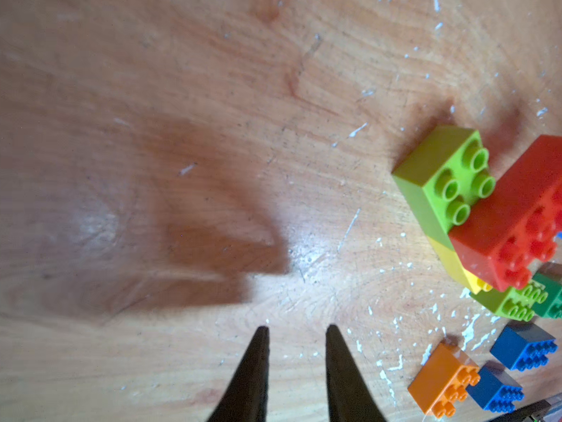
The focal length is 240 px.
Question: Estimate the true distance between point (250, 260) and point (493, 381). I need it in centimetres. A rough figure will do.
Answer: about 29 cm

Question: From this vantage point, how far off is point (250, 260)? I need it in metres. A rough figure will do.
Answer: about 0.10 m

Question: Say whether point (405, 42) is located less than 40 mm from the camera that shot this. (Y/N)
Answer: N

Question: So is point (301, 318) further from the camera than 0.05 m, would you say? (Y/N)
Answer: Y

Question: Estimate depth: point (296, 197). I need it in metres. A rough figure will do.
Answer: about 0.10 m

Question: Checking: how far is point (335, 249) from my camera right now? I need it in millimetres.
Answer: about 115 mm

